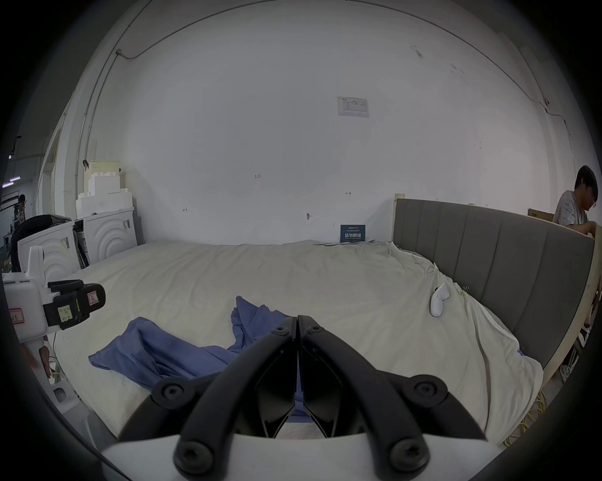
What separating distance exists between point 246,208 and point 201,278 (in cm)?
67.3

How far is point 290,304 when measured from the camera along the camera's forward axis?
499 millimetres

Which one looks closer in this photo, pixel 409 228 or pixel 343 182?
pixel 409 228

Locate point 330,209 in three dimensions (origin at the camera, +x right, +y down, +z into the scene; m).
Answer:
(0.199, -0.215, 1.175)

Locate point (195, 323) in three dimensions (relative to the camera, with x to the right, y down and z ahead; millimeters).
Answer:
(-285, 221, 392)

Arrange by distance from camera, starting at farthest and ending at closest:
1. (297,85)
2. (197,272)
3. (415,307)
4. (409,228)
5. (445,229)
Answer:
(297,85), (409,228), (197,272), (445,229), (415,307)

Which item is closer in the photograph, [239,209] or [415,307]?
[415,307]

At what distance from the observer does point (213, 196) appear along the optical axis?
1188 millimetres

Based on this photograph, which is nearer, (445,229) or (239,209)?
(445,229)

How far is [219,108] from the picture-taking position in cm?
101.0

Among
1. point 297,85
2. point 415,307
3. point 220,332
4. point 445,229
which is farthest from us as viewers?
point 297,85

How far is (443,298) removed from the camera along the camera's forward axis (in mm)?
409

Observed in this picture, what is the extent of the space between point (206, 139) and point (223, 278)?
1.09 meters

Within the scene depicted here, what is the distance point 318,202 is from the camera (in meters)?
1.17

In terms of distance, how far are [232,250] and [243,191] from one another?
0.43m

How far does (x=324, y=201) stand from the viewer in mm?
1164

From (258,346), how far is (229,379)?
24 millimetres

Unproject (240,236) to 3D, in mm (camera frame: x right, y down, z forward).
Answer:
(-438, -36, 1249)

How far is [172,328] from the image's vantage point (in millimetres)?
356

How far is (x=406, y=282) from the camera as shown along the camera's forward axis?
549 millimetres

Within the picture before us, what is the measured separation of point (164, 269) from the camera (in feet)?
2.27

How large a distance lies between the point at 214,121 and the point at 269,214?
850mm

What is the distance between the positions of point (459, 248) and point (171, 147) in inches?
75.78
